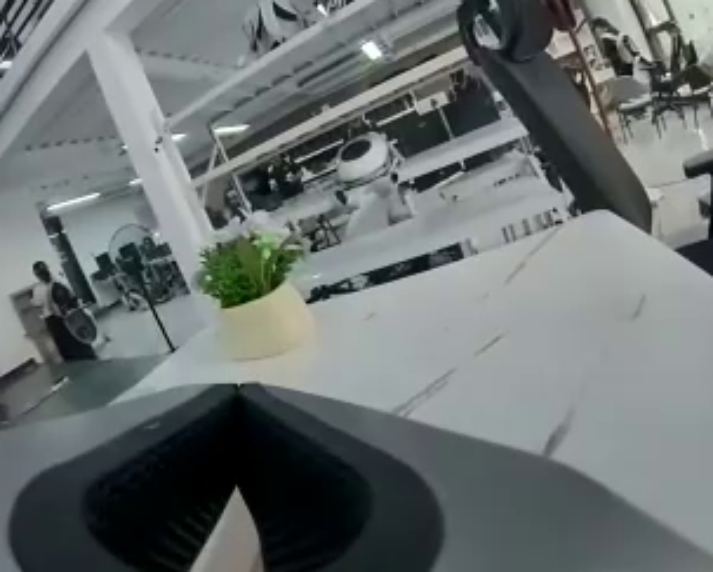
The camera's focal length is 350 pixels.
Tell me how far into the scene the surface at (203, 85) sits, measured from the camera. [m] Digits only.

3.52

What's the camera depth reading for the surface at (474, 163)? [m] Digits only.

2.43

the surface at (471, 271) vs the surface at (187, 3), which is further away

surface at (187, 3)

